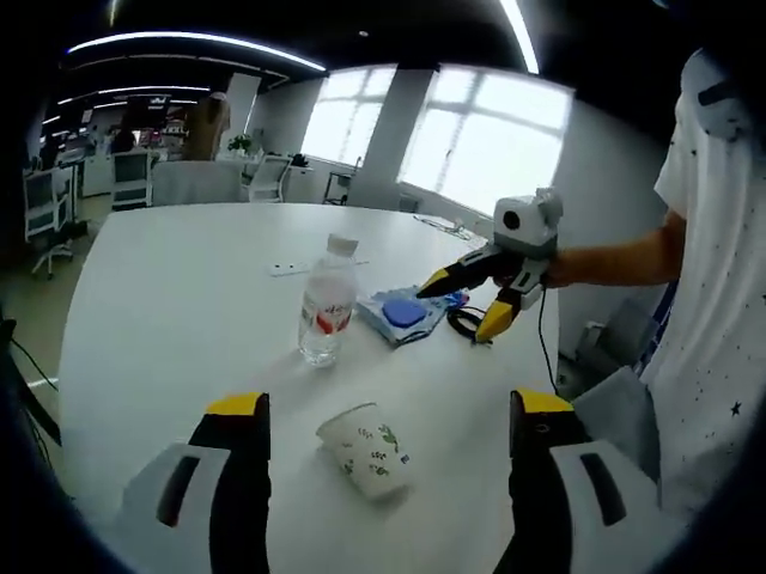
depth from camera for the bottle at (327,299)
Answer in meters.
The depth is 0.266 m.

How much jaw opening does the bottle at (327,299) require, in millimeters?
About 60 mm.

